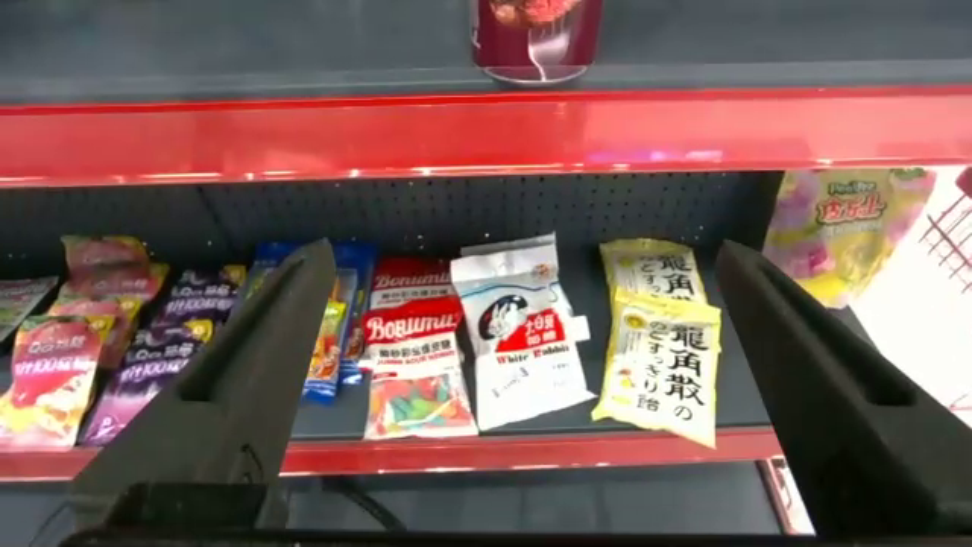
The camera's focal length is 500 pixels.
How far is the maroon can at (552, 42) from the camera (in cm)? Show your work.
True size ≈ 6.0 cm
Edge pixels: (473, 42), (596, 42)
Size in pixels = 596 − 473 = 123 px
Distance from the camera = focal length × true size ÷ size in pixels = 500 × 6.0 ÷ 123 = 24.4 cm
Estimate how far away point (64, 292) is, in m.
0.689
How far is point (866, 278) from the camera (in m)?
0.637
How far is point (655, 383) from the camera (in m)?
0.567
